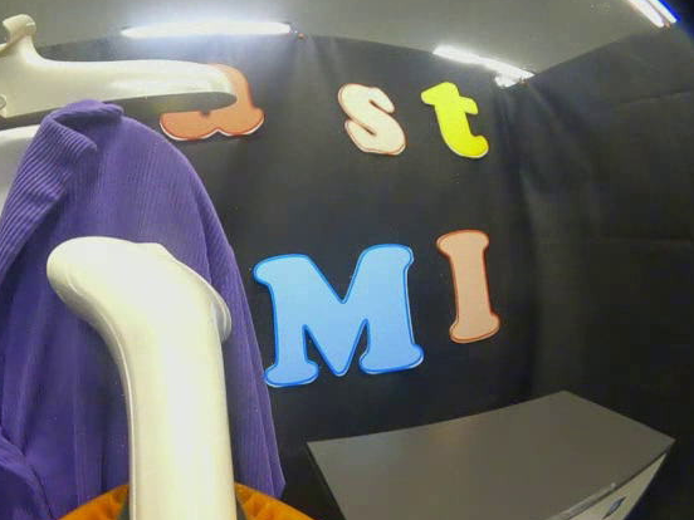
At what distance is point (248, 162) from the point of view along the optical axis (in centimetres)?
87.6

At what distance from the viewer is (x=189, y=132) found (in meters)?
0.833

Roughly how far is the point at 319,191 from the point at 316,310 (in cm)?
30.5

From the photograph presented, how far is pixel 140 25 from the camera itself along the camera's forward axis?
235.6 cm

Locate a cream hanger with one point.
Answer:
(29, 87)

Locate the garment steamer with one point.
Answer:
[167, 445]

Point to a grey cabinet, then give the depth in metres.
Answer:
(494, 482), 0.427 metres

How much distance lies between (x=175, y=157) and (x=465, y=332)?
3.085ft

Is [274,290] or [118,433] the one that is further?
[274,290]

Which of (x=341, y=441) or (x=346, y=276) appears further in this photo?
(x=346, y=276)

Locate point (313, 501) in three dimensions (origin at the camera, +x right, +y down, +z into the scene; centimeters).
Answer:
(-1.3, 32.6, 41.9)

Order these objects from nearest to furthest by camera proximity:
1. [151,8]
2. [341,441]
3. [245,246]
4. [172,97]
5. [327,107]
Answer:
[172,97] → [341,441] → [245,246] → [327,107] → [151,8]

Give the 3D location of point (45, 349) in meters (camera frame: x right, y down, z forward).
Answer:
(-0.175, 0.060, 0.190)

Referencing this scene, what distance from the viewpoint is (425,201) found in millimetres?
1042

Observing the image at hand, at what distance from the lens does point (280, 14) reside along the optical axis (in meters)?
2.555

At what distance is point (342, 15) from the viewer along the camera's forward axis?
2.614 meters

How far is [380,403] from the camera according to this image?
0.921m

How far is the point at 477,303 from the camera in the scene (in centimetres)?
106.3

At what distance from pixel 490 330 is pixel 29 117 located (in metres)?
1.108

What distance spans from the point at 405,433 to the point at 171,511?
0.528m
